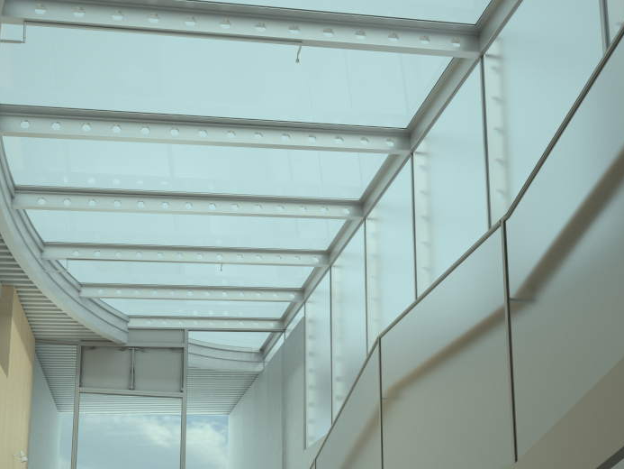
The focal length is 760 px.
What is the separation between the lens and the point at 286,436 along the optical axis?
14.0 meters

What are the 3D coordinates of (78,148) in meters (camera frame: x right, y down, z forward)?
(-2.61, -0.92, 9.02)

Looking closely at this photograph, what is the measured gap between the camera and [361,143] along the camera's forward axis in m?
9.14

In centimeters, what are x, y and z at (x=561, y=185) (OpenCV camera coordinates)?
(87, -15, 289)

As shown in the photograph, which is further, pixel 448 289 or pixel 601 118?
pixel 448 289

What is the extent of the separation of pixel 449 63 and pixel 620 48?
18.5 feet

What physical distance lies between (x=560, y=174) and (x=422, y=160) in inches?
237

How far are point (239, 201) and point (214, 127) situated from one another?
1791 mm

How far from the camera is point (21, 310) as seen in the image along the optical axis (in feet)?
39.7

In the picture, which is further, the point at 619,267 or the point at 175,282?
the point at 175,282

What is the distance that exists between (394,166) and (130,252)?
13.8 ft

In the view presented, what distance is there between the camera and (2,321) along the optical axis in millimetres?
11104

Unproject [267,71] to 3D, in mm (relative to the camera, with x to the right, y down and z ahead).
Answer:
(-436, -1488, 8055)

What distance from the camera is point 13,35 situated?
7.25 m

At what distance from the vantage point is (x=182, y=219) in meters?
10.9

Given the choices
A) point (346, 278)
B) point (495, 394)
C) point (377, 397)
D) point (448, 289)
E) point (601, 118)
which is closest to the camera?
point (601, 118)

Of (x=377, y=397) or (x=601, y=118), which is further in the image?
(x=377, y=397)

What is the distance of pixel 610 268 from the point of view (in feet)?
8.22

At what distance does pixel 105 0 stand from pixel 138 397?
8667 millimetres

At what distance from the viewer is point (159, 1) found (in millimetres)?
7036

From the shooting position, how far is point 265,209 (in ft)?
34.3

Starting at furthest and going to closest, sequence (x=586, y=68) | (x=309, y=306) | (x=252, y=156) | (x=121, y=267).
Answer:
1. (x=309, y=306)
2. (x=121, y=267)
3. (x=252, y=156)
4. (x=586, y=68)

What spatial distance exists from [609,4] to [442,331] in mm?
3132
